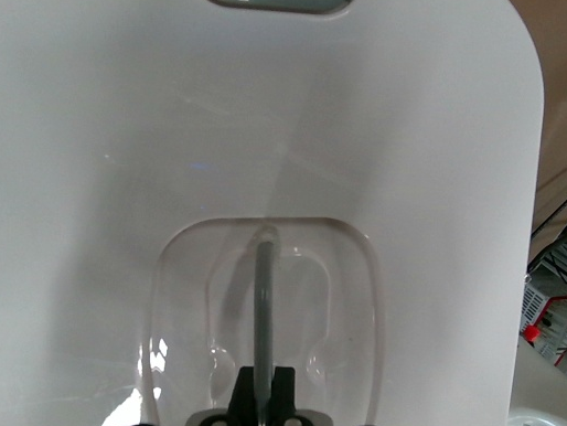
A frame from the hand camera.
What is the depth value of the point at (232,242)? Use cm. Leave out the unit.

19.6

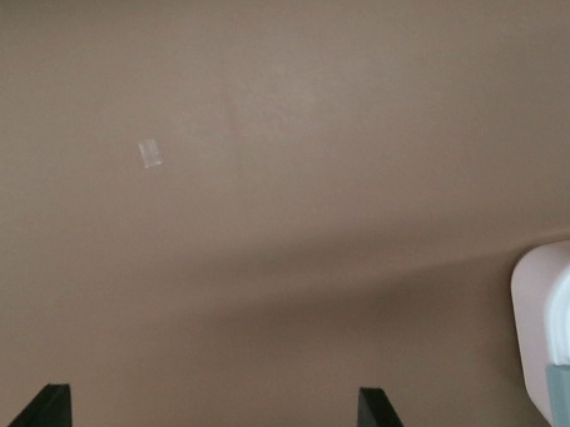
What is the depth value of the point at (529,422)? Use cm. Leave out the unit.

56.3

